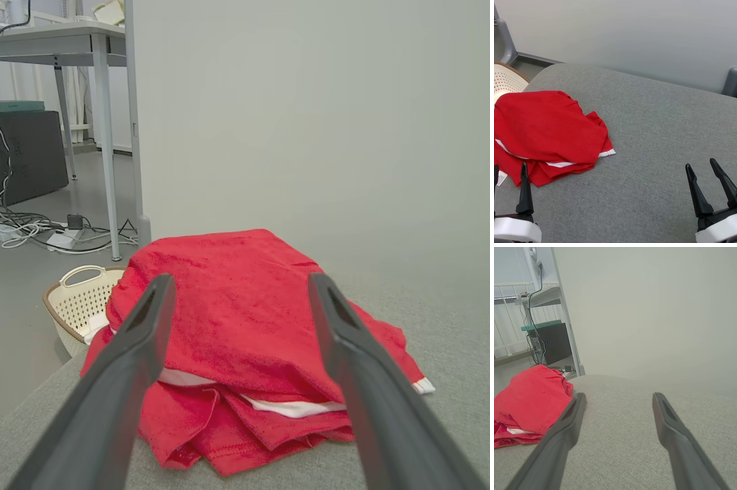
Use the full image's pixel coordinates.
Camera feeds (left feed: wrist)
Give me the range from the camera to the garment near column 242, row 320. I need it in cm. around 25.1cm
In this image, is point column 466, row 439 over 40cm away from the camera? nope
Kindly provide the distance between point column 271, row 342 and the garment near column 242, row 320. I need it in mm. around 29mm
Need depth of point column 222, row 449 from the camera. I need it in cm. around 20.3cm
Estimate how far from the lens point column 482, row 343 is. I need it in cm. around 32.0cm
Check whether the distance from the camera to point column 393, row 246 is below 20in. nope
